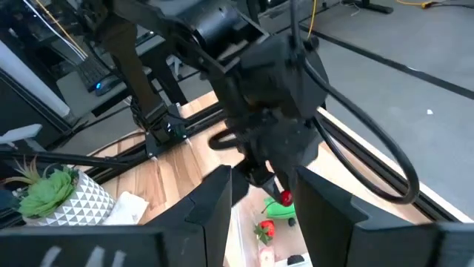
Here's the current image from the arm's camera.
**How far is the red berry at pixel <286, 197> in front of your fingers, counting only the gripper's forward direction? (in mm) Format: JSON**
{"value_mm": 188}

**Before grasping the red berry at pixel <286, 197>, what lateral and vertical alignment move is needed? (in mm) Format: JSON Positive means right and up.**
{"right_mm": 52, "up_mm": -146}

